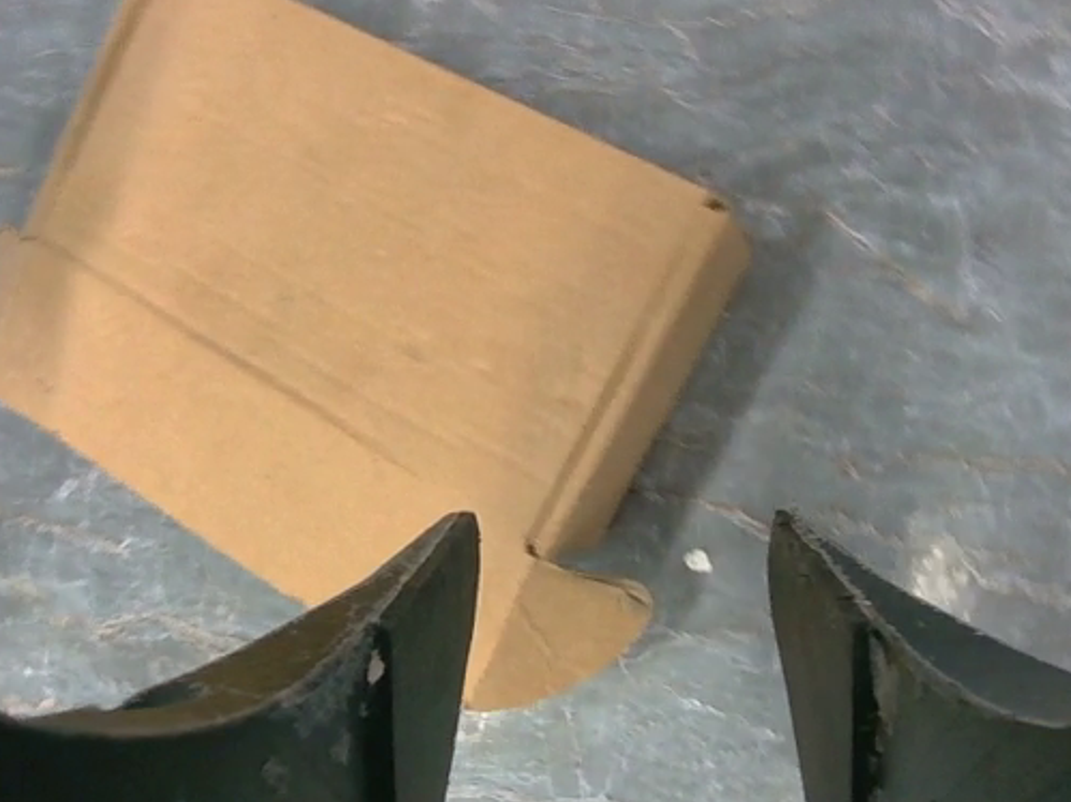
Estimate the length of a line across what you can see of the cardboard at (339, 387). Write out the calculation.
Real span ≈ 13.6 cm
Opposite edges: (255, 571), (478, 88)
Span in pixels = √((478 - 255)² + (571 - 88)²) = 532 px
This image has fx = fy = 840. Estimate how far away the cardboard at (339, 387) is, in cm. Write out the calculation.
Depth = focal length × real span / span in pixels = 840 × 13.6 / 532 = 21.5 cm
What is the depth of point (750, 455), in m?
0.237
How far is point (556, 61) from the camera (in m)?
0.254
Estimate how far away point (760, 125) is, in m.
0.238
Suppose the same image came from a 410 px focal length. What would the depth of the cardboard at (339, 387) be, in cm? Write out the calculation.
Depth = focal length × real span / span in pixels = 410 × 13.6 / 532 = 10.5 cm
